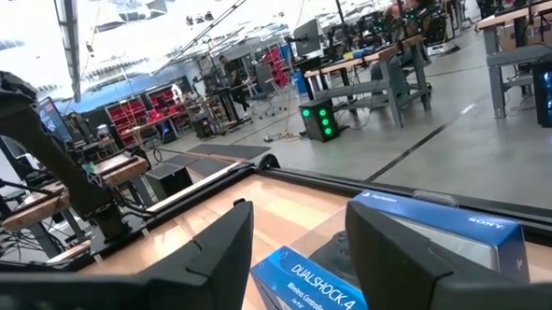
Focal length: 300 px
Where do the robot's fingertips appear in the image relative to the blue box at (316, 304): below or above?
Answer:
above
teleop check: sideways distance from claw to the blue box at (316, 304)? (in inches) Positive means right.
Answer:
+1
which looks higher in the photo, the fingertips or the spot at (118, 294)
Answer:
the fingertips
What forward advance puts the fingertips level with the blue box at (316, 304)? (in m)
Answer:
0.09
